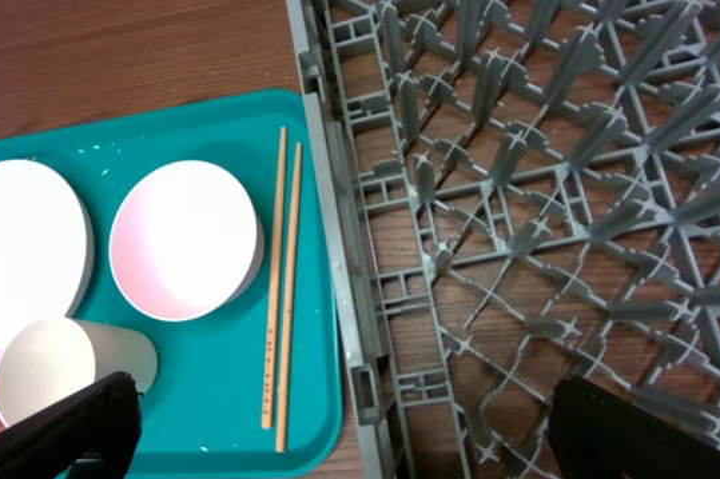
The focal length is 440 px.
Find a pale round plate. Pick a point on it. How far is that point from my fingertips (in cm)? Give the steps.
Where the fingertips would meet: at (342, 397), depth ~ 9.5 cm
Pale round plate: at (189, 232), depth ~ 35.9 cm
Forward = object depth - fingertip depth = 35.9 - 9.5 = 26.4 cm
Right of the fingertips ~ -12.8 cm
Down from the fingertips ~ -3.9 cm
Total distance = sqrt(forward**2 + right**2 + down**2) = sqrt(26.4**2 + (-12.8)**2 + (-3.9)**2) = 29.6 cm
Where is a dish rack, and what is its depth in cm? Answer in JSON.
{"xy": [597, 151], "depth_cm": 26.9}
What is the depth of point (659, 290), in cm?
28.3
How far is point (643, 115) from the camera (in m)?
0.299
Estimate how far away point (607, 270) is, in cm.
29.9
